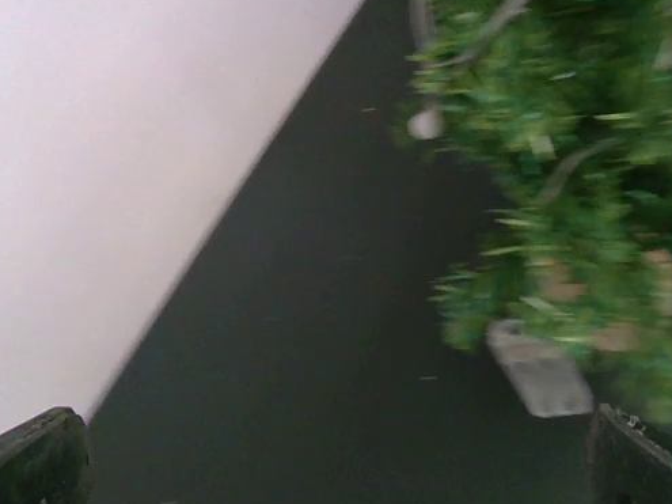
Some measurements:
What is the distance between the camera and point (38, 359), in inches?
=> 22.9 inches
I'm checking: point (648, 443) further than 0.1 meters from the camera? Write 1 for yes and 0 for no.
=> 0
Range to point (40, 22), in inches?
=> 20.3 inches
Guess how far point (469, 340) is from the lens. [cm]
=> 29.1 centimeters
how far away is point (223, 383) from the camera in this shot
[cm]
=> 57.8 centimeters
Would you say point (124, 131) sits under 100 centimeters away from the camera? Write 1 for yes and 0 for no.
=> 1
